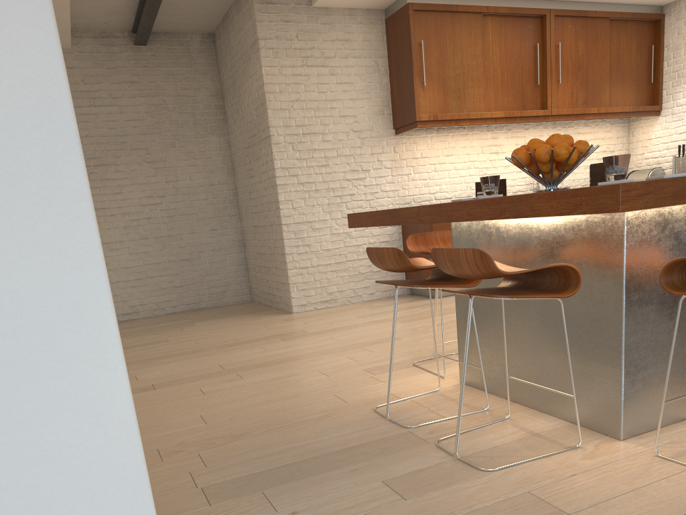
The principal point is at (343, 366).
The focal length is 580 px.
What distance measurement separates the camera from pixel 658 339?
2143 millimetres

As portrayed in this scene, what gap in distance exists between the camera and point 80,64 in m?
6.09

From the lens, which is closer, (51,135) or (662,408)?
(51,135)

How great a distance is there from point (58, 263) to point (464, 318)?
2119 millimetres

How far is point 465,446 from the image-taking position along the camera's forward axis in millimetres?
2262

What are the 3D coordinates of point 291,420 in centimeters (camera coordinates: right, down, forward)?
(-25, 26, 277)

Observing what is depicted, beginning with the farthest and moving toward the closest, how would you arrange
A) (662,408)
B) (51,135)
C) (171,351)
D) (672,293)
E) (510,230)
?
1. (171,351)
2. (510,230)
3. (662,408)
4. (672,293)
5. (51,135)

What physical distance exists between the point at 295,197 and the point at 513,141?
8.89ft

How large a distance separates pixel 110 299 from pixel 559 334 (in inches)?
69.5

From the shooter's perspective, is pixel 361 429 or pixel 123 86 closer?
pixel 361 429

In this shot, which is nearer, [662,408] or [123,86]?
[662,408]

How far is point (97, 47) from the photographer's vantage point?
20.1 ft

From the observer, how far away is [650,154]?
7077 mm

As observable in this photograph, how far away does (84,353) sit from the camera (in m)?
1.21

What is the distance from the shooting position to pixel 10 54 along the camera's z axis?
1.06 meters

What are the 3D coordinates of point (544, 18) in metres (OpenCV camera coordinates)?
(2.07, -3.56, 5.97)

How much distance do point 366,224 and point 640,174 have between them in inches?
223

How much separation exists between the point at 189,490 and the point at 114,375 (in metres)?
1.00

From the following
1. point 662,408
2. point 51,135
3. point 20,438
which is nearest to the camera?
point 51,135

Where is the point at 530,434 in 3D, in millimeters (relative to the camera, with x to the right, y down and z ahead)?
(741, 270, 2310)

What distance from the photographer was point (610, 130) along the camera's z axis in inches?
282

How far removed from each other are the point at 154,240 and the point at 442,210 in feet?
17.2

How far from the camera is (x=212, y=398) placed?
3275 millimetres
